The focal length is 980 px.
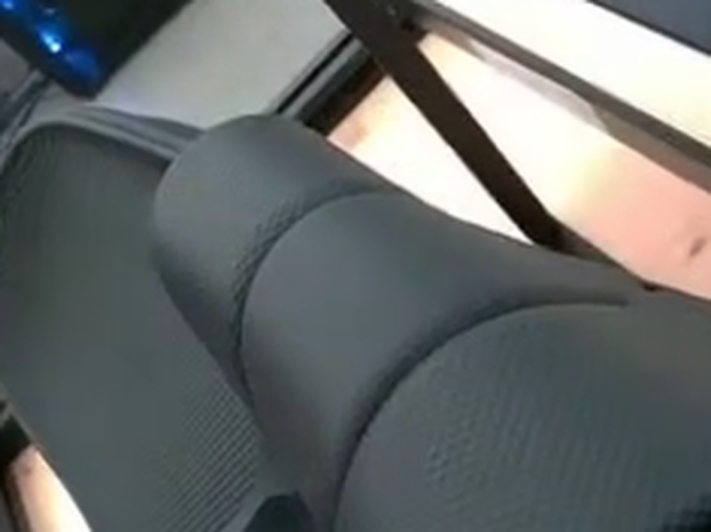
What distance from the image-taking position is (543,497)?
0.075m

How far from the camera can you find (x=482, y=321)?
0.302ft

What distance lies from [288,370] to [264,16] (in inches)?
95.20

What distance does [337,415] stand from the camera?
0.311ft

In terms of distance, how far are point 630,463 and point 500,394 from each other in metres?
0.013

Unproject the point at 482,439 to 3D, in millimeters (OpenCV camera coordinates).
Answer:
(10, 14, 81)

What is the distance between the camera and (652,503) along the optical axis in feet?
0.235

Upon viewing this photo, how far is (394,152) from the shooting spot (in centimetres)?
42.2

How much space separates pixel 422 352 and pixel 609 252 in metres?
0.249

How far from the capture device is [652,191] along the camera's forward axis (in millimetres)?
330

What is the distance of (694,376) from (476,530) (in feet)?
0.073

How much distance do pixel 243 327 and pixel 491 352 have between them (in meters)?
0.040

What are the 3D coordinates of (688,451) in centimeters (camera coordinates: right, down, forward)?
(2.5, 1.4, 7.4)

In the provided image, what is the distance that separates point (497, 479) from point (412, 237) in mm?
37

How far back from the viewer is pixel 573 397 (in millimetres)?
81

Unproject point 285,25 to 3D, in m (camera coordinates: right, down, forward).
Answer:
(-0.170, -0.557, 2.359)

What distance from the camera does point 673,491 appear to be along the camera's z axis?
0.235 ft

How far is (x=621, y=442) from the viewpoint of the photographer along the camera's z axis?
76 millimetres
